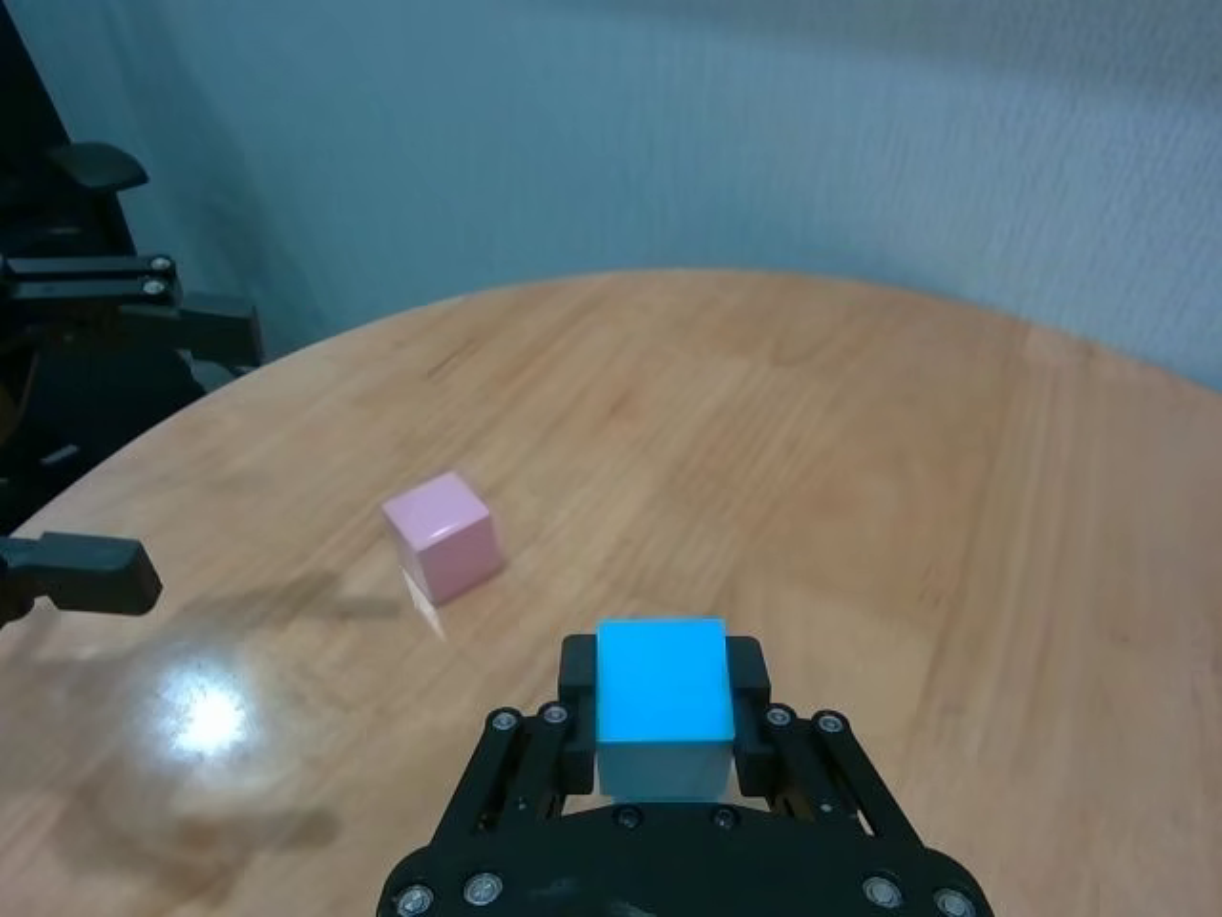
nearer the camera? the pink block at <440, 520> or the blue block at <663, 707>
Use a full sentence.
Between the blue block at <663, 707> and the pink block at <440, 520>, the nearer to the camera turns out to be the blue block.
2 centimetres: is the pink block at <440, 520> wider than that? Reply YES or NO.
YES
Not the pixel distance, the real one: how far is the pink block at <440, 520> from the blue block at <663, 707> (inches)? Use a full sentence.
The real-world distance between the pink block at <440, 520> and the blue block at <663, 707> is approximately 6 inches.
